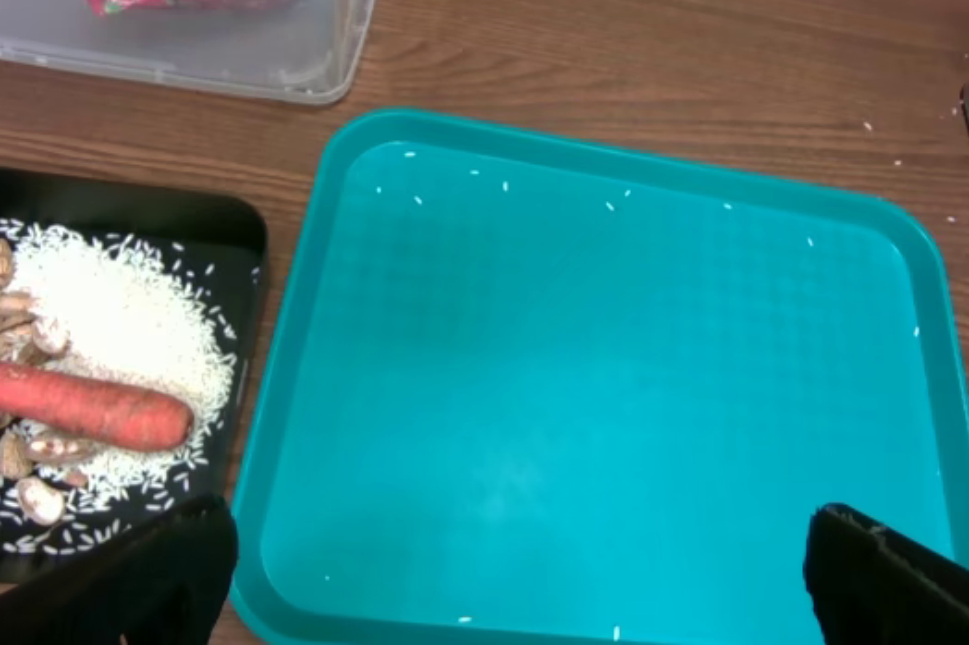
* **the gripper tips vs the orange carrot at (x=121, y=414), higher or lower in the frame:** Lower
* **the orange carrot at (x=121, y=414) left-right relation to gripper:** Left
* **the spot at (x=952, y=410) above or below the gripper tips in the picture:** Above
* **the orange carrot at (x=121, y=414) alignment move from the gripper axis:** Left: 0.187 metres, down: 0.092 metres
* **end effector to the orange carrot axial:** 0.157 metres
